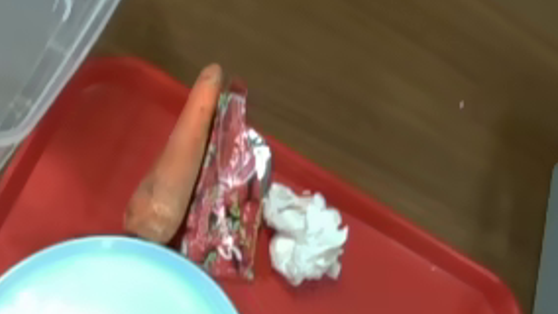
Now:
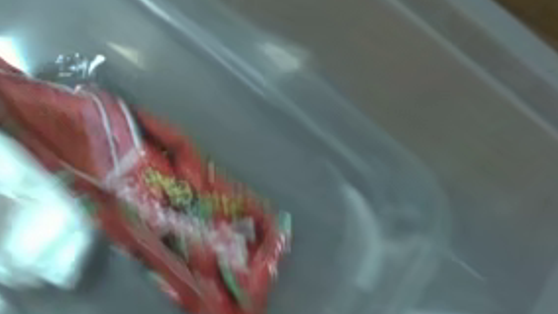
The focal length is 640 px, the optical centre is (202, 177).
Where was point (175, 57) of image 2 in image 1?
out of view
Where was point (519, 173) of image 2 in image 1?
out of view
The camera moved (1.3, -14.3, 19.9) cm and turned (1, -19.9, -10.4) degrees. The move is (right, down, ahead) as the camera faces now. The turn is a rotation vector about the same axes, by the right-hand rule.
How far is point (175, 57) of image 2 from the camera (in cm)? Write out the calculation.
Match in image 1: out of view, so can't triangulate
Depth by eye ≈ 25.1 cm
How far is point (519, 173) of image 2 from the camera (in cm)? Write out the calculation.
Match in image 1: out of view, so can't triangulate
Depth by eye ≈ 18.8 cm
